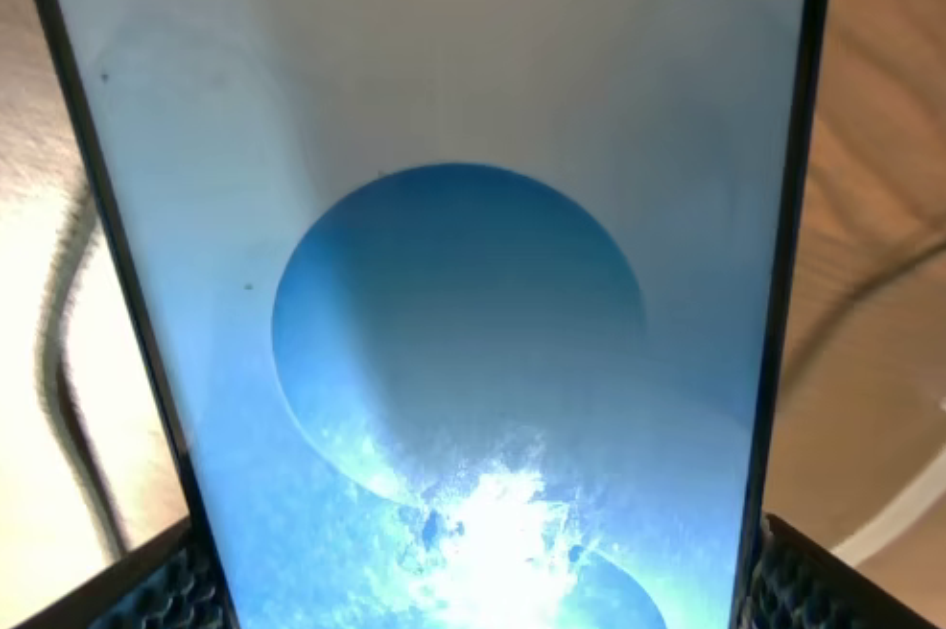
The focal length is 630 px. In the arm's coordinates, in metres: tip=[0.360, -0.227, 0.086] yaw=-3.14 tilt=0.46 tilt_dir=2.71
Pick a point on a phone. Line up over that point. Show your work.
Phone: pixel (449, 271)
Where the gripper would land: (483, 549)
Error right in the picture ≈ -0.004 m
Error up in the picture ≈ 0.049 m
Picture right, in the arm's axes = (cos(yaw), sin(yaw)) = (cos(-3.14), sin(-3.14)) = (-1.000, -0.002)
Picture up, in the arm's axes = (-sin(yaw), cos(yaw)) = (0.002, -1.000)
Move = error right * picture right + error up * picture up = -0.004 * (-1.000, -0.002) + 0.049 * (0.002, -1.000) = (0.004, -0.049) m
New position = tip + move = (0.360, -0.227) + (0.004, -0.049) = (0.364, -0.276) m
Distance to move = sqrt(0.004^2 + (-0.049)^2) = 0.049 m
Lined up before the move (within 0.02 m)? 0.049 >= 0.02, so no
